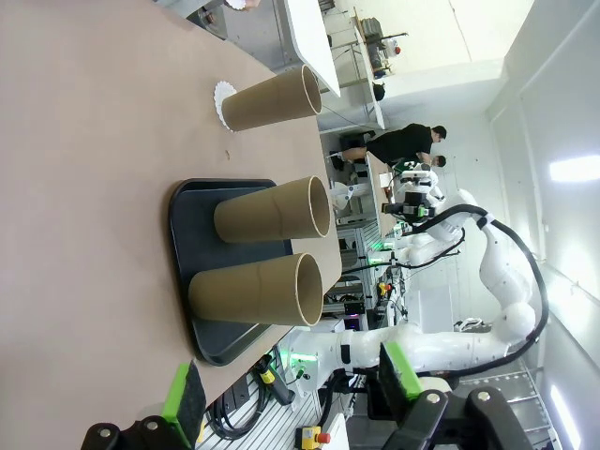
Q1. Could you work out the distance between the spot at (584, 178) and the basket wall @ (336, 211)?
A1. Not visible.

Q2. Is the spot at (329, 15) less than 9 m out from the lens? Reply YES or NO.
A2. YES.

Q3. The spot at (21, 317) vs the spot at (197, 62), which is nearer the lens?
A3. The spot at (21, 317).

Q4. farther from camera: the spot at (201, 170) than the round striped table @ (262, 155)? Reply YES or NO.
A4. Not visible.

